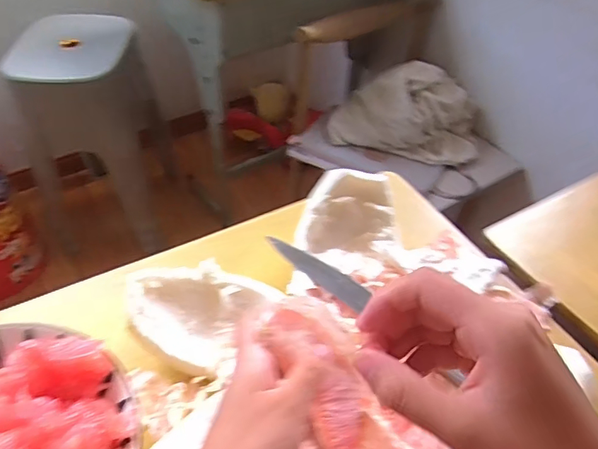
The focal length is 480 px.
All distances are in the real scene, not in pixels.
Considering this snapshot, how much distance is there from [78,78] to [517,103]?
1178 mm

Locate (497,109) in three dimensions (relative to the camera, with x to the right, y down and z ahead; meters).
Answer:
(0.612, -0.355, 1.484)

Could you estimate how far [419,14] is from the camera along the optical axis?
120.1 centimetres

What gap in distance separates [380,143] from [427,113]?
4.91 inches

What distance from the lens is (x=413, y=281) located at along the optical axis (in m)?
0.21

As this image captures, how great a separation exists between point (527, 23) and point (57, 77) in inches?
46.94

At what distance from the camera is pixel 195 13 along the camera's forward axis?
1.06 m

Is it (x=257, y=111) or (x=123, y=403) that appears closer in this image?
(x=123, y=403)

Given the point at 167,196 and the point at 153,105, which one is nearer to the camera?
the point at 153,105

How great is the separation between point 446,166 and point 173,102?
998 millimetres

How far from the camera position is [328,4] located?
1155 mm

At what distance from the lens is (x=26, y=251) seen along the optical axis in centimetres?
129.3

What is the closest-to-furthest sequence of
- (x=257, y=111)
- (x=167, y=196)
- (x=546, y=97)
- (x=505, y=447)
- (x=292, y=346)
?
(x=505, y=447) → (x=292, y=346) → (x=546, y=97) → (x=167, y=196) → (x=257, y=111)

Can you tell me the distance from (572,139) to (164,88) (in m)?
1.24

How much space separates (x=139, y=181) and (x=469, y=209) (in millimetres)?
864

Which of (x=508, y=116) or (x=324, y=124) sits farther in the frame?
(x=508, y=116)

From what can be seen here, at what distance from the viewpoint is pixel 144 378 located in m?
0.38

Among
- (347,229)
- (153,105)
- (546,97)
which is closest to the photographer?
(347,229)

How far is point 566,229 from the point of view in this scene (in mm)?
526

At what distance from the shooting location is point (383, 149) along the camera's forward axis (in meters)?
1.15

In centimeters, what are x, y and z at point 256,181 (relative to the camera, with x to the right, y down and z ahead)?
(-14.5, -14.5, 164.1)

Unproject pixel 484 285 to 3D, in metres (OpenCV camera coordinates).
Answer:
(0.169, 0.056, 0.440)

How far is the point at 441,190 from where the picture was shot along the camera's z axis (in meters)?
1.06
